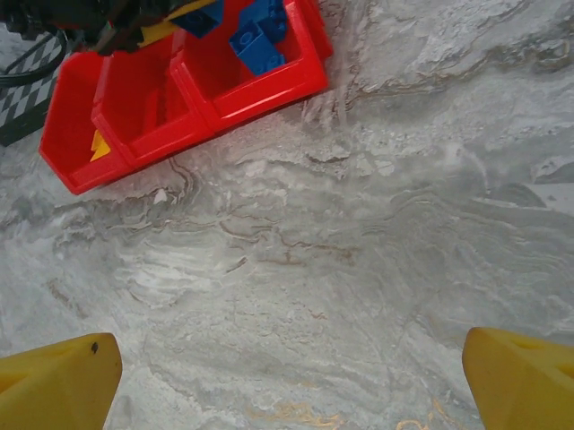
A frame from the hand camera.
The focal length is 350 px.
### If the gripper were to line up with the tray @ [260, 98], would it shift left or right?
Left.

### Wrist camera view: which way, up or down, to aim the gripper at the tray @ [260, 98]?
Up.

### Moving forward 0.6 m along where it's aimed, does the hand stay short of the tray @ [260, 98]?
No.

